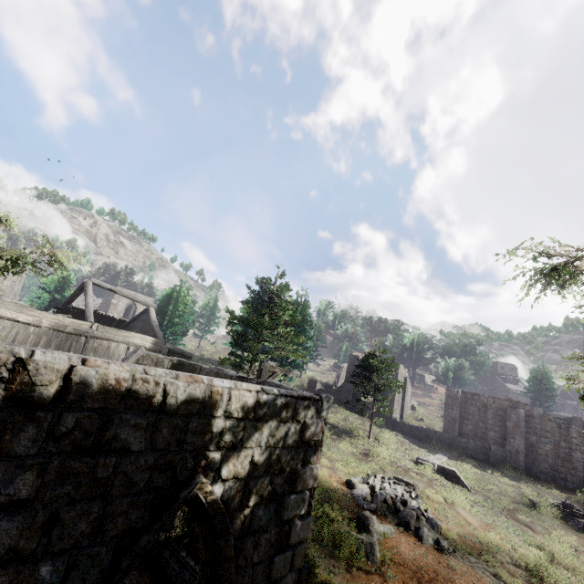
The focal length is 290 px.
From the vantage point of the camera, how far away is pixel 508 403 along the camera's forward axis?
27.0 m

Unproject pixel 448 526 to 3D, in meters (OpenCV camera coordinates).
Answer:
(7.17, 10.73, 13.38)

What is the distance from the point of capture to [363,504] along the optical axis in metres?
12.2

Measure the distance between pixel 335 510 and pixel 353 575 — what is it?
2.66 meters

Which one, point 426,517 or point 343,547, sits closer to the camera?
point 343,547

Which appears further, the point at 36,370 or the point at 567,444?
the point at 567,444

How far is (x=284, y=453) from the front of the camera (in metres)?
5.06

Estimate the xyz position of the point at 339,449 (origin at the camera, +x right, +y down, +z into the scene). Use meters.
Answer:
(3.20, 10.50, 19.48)

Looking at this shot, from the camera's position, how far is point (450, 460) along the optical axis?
24750 millimetres

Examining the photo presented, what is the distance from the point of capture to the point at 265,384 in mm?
6906

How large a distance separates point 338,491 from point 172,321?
23.0 m

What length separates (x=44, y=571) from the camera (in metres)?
2.59

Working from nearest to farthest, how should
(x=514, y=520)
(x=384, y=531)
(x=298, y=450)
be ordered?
(x=298, y=450) < (x=384, y=531) < (x=514, y=520)

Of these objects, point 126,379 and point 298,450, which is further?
point 298,450

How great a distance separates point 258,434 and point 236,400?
2.61ft

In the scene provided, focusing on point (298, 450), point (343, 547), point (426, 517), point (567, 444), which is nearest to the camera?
point (298, 450)

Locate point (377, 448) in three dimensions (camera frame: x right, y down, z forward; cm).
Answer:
(635, 1164, 2172)

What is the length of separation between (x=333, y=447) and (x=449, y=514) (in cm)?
710

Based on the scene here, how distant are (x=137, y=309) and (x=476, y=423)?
47778 millimetres

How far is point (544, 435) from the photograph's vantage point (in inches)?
981

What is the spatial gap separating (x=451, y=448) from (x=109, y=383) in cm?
3344

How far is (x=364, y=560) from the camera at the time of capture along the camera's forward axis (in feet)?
29.4

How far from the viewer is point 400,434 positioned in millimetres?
28609
